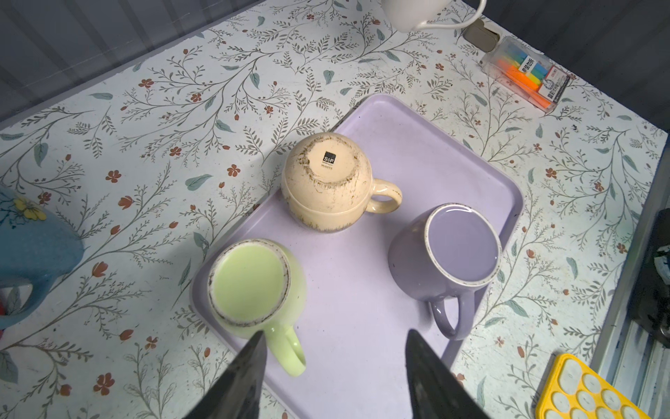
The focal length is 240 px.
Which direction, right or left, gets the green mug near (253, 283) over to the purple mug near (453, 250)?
right
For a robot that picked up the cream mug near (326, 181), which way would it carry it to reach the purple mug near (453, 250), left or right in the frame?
right
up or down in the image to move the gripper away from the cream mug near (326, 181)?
down
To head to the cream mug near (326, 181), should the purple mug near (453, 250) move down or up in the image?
up
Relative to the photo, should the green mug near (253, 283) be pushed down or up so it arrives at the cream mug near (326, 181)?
up
